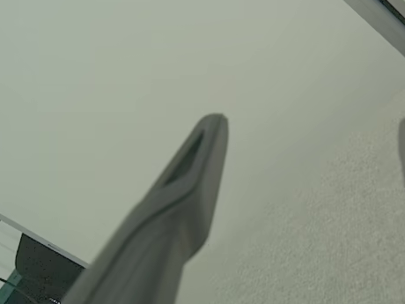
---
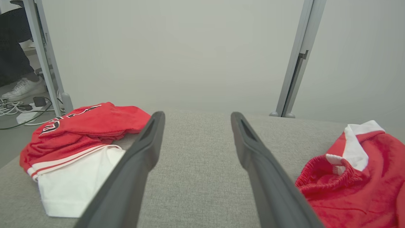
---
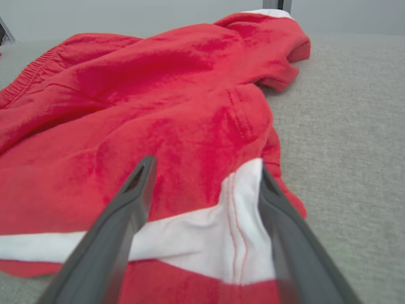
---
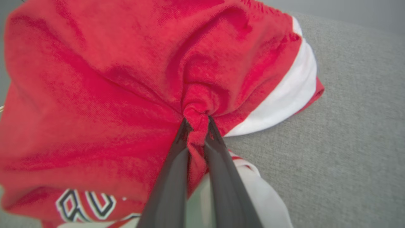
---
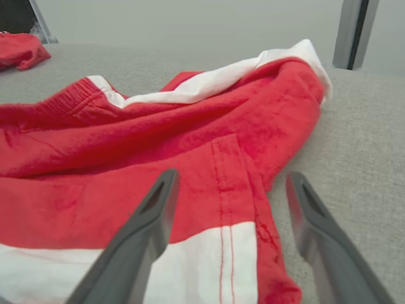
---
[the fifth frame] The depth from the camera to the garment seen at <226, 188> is 15 cm.
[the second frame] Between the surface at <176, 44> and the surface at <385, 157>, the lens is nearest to the surface at <385, 157>.
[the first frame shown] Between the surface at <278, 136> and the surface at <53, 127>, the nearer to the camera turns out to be the surface at <278, 136>.
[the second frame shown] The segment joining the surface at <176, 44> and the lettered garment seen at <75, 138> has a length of 50 cm.
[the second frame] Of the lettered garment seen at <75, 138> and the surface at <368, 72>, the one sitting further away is the surface at <368, 72>.
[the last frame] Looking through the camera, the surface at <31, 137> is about 21 cm away.
